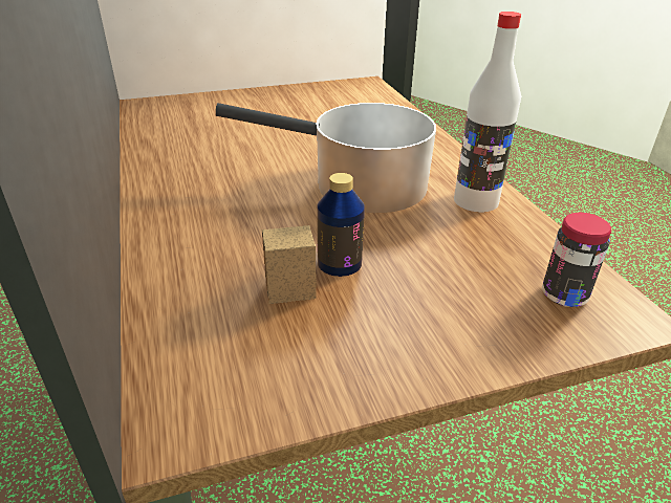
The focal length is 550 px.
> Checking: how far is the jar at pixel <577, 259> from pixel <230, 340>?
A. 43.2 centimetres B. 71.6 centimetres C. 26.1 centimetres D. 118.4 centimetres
A. 43.2 centimetres
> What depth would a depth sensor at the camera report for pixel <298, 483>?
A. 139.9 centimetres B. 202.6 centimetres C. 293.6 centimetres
A. 139.9 centimetres
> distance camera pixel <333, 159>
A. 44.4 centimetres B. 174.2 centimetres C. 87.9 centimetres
C. 87.9 centimetres
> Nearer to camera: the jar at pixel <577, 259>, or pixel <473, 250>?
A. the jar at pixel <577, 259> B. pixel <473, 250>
A. the jar at pixel <577, 259>
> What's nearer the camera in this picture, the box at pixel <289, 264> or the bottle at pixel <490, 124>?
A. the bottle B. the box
B. the box
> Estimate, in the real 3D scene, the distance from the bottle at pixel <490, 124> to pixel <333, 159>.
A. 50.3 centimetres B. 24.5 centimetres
B. 24.5 centimetres
